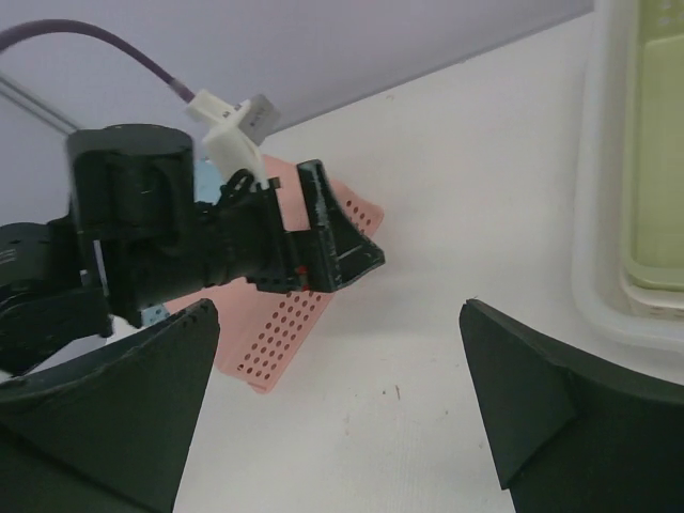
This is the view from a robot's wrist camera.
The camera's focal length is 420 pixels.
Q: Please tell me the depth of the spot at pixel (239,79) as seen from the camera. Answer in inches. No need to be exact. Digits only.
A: 28
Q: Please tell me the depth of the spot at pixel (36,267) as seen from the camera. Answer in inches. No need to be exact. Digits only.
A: 9
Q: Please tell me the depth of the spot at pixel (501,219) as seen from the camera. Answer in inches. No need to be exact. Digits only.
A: 18
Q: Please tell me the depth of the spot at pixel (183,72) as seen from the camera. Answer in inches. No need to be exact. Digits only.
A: 28
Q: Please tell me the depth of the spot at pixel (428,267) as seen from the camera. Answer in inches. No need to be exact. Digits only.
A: 19
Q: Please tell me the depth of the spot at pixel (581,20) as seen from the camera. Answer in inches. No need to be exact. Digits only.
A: 20
